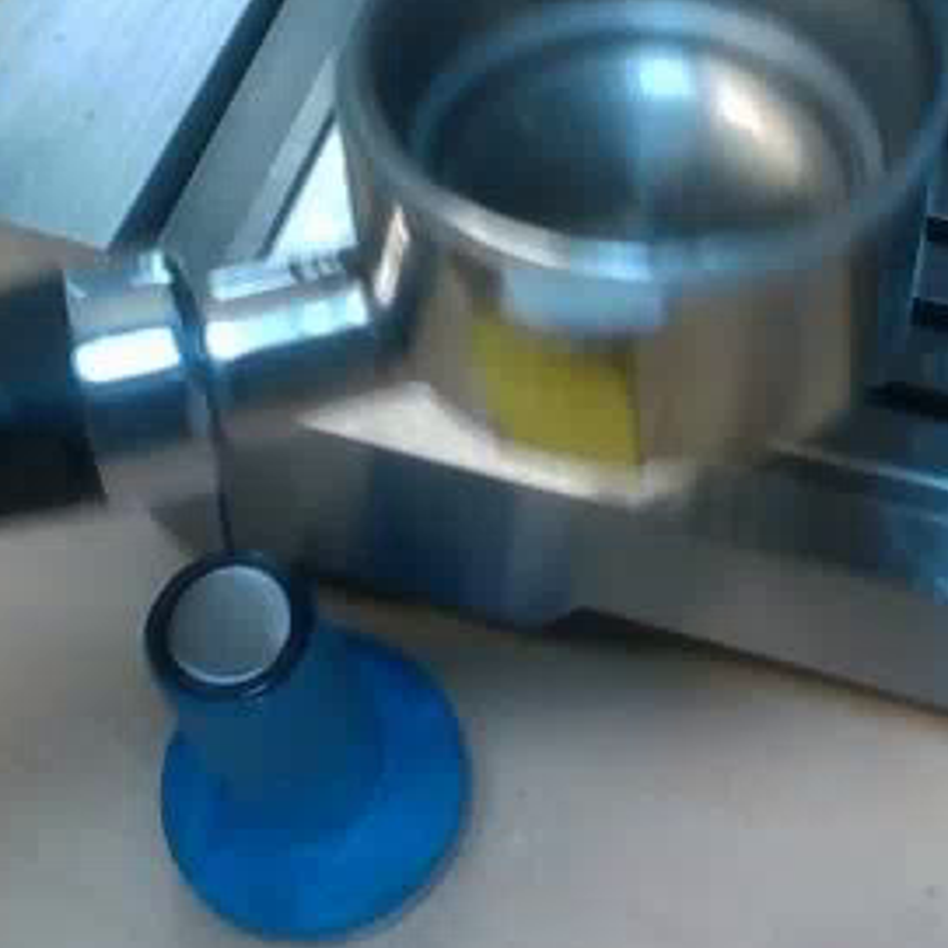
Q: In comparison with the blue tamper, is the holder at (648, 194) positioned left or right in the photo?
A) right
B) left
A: A
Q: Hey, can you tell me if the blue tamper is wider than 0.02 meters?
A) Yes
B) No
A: A
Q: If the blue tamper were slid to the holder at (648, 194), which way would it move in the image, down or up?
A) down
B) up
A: B
